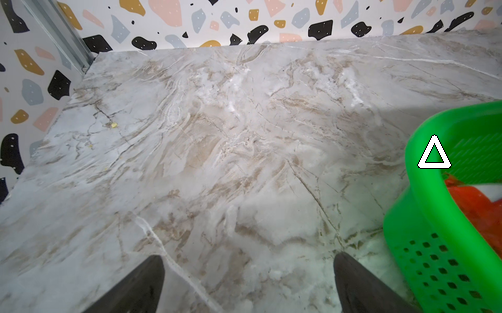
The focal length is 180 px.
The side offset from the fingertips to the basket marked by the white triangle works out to 11.5 cm to the right.
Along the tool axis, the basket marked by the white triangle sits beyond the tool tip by 3.7 cm.
